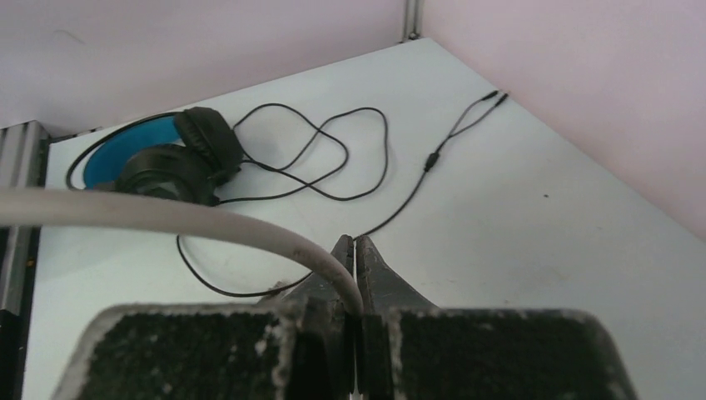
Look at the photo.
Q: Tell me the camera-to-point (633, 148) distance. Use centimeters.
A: 44.5 centimetres
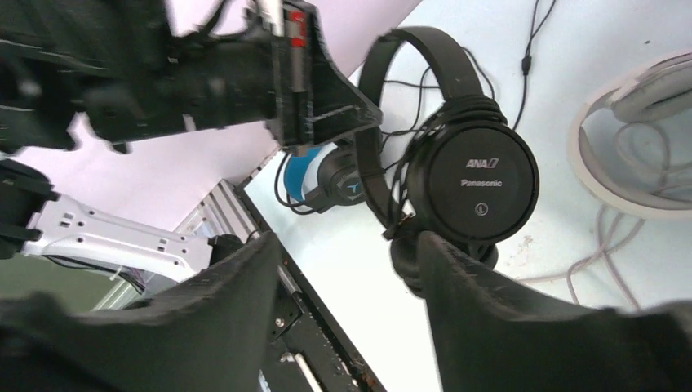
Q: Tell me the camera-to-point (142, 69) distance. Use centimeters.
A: 17.8 centimetres
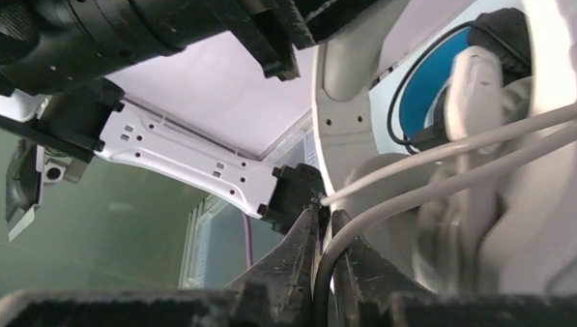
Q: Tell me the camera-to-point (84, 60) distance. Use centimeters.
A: 19.3 centimetres
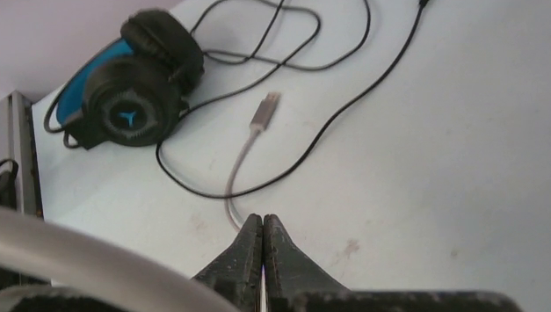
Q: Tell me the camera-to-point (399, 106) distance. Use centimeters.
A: 35.0 centimetres
